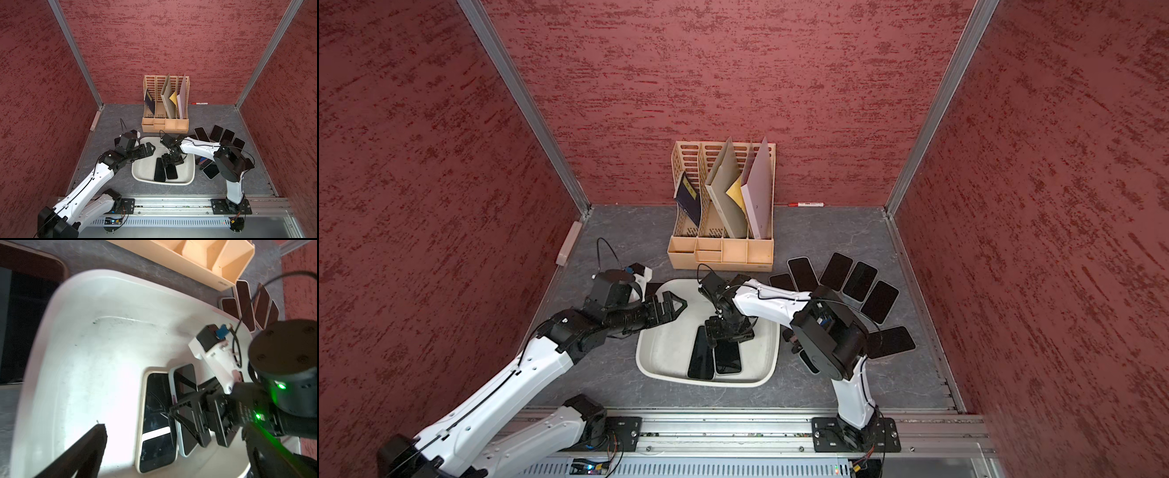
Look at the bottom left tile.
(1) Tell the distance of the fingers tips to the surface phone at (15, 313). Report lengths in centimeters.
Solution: 21.4 centimeters
